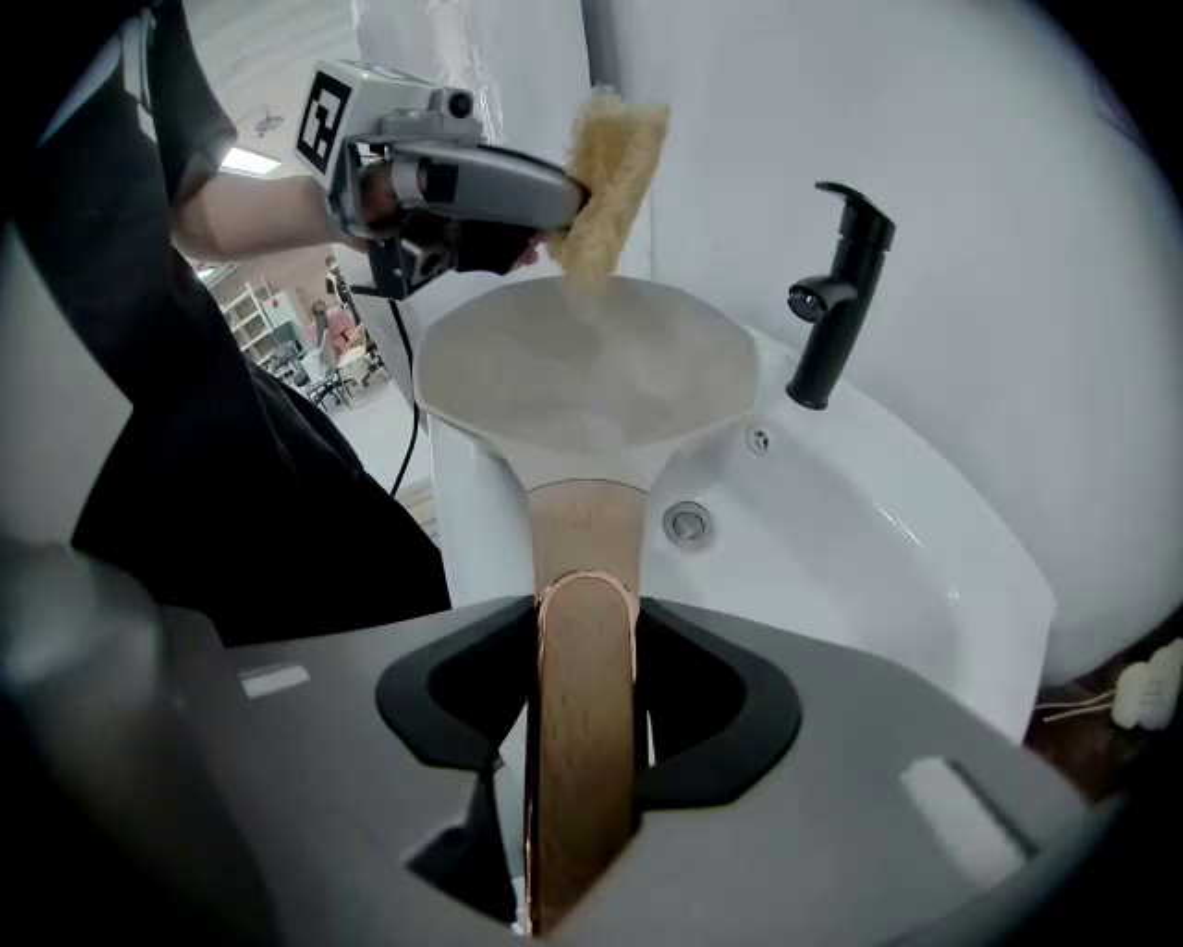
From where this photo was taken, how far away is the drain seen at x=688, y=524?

28.6cm

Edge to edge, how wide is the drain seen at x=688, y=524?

5.4cm

